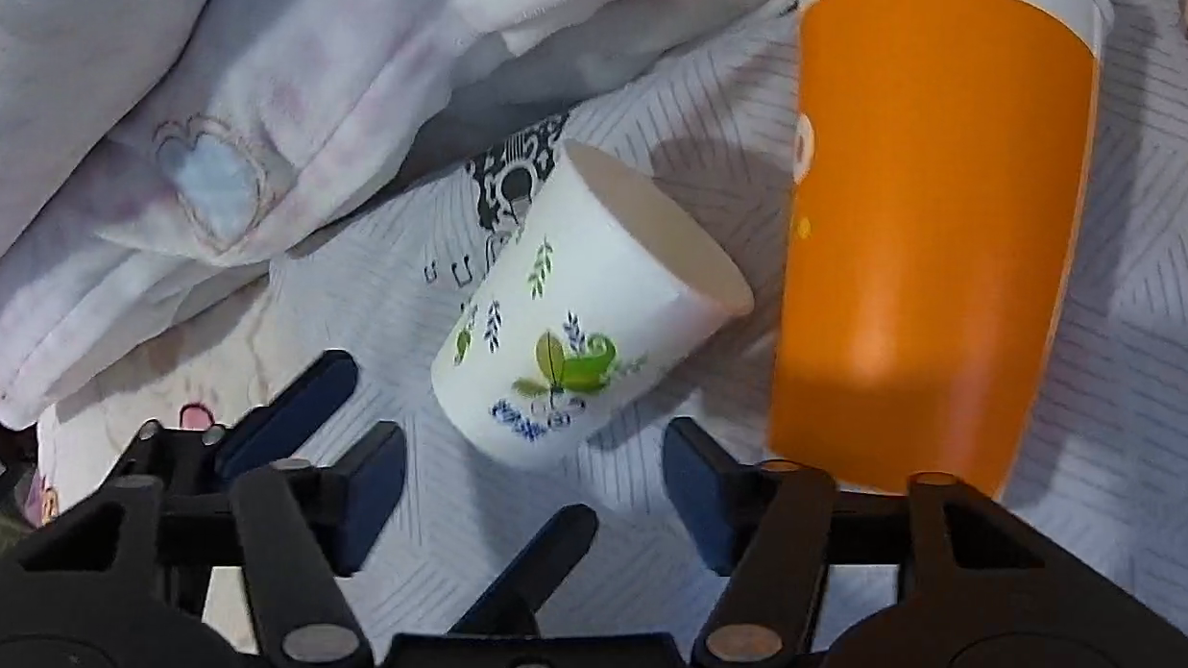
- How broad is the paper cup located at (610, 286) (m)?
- roughly 0.055 meters
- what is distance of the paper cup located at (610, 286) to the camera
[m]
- roughly 0.170 meters
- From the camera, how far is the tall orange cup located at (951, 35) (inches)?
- roughly 4.8 inches
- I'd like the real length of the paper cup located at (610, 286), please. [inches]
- roughly 3.4 inches
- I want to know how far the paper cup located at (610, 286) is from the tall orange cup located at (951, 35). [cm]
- roughly 9.7 centimeters
